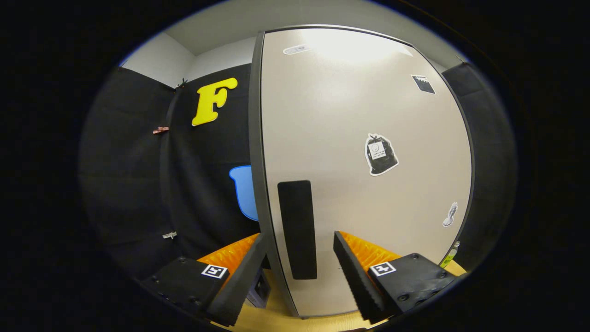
| range to pixel x=210, y=156 | 658 mm |
| depth reading for pixel x=380, y=191 | 169 mm |
| Euclidean distance pixel x=205, y=83 to pixel x=336, y=108 | 878 mm |
| pixel x=189, y=82 depth estimate | 585 mm |
| pixel x=357, y=129 distance to camera | 165 mm |
| sensor-to-pixel x=205, y=83 distance | 592 mm |
